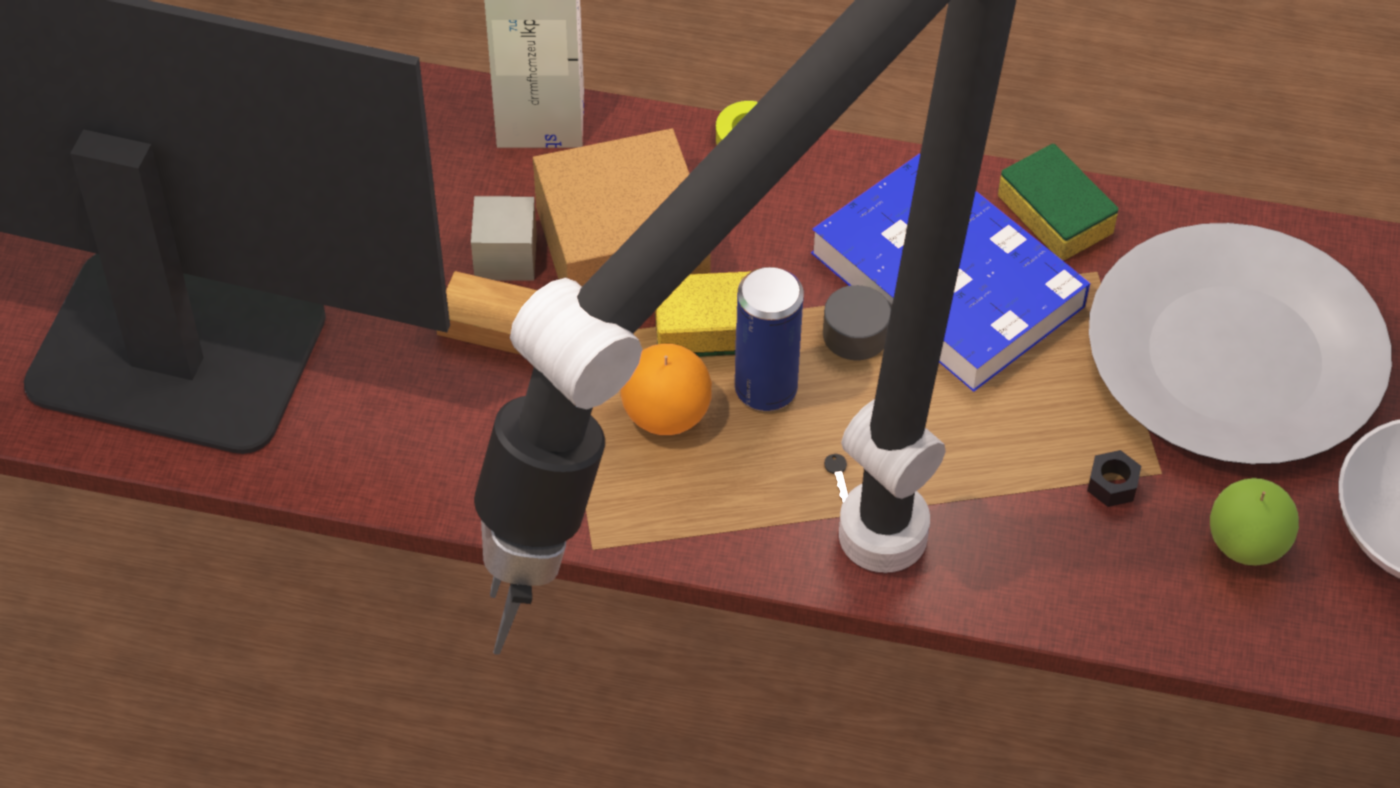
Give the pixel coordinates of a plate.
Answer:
(1240, 343)

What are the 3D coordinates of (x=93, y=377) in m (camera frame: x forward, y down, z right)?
(2.182, -0.014, -0.506)

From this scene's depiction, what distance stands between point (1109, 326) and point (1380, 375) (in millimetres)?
227

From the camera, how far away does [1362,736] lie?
2.776 metres

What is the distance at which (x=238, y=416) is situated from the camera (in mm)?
2160

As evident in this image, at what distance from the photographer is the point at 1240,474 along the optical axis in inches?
84.43

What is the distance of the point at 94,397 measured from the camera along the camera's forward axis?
7.119 feet

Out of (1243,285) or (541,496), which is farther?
(1243,285)

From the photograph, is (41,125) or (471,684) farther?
(471,684)

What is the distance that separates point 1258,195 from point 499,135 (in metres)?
1.235

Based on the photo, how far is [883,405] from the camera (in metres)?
1.942

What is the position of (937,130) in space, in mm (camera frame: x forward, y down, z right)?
(1714, -173, 156)

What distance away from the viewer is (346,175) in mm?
1944

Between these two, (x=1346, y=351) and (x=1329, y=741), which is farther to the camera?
(x=1329, y=741)

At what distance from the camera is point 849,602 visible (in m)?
2.070

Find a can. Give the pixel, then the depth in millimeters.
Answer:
(768, 338), 2091 millimeters

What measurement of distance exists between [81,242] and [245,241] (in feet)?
0.513

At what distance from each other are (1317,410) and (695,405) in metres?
0.519

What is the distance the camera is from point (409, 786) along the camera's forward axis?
2.734 meters
